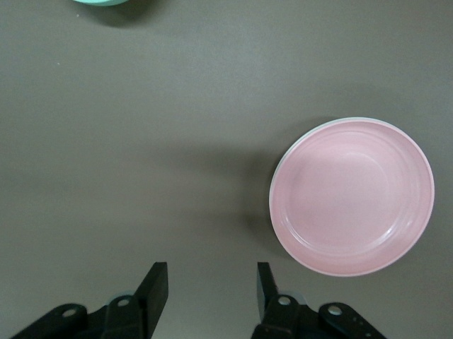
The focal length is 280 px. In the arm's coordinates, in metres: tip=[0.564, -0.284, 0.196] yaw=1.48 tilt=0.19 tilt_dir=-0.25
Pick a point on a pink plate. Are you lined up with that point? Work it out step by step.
Pink plate: at (351, 198)
Where the gripper would land: (224, 179)
Offset right in the image ≈ 0.161 m
Offset up in the image ≈ -0.025 m
Image right, in the arm's axes = (cos(yaw), sin(yaw)) = (cos(1.48), sin(1.48)) = (0.091, 0.996)
Image up, in the arm's axes = (-sin(yaw), cos(yaw)) = (-0.996, 0.091)
Move = offset right × image right + offset up × image up = 0.161 × (0.091, 0.996) + (-0.025) × (-0.996, 0.091) = (0.040, 0.158) m
New position = tip + move = (0.564, -0.284) + (0.040, 0.158) = (0.604, -0.126) m
Length of the move = √(0.040² + 0.158²) = 0.163 m
Lined up (within 0.02 m)? 0.163 ≥ 0.02, so no
